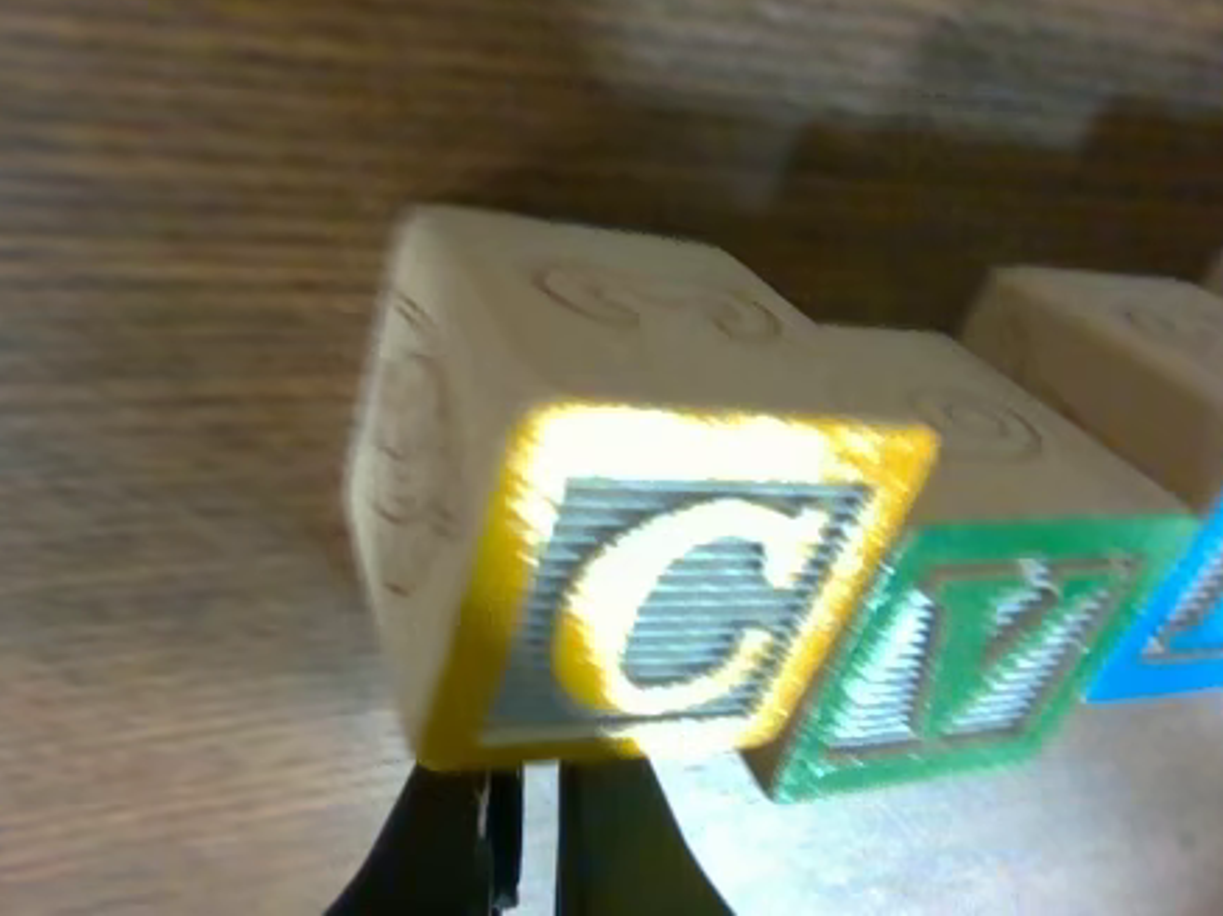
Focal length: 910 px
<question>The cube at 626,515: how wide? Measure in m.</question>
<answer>I'd say 0.04 m.</answer>
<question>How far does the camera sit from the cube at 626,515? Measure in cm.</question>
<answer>Around 5 cm.</answer>
